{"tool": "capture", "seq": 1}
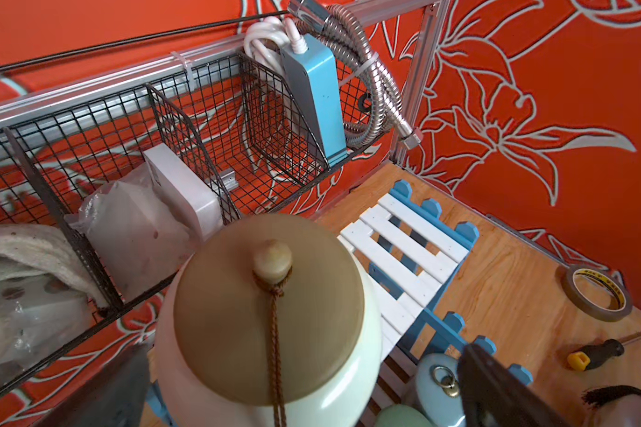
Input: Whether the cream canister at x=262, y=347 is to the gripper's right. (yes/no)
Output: No.
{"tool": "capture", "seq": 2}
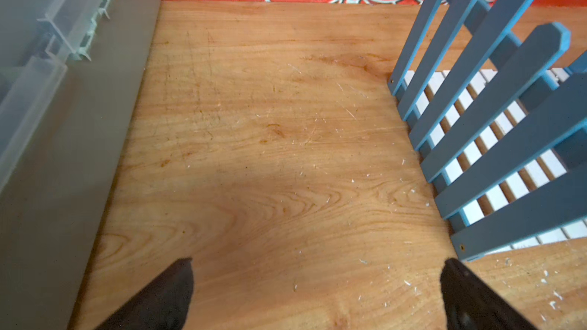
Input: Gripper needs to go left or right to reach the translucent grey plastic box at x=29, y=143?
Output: Left.
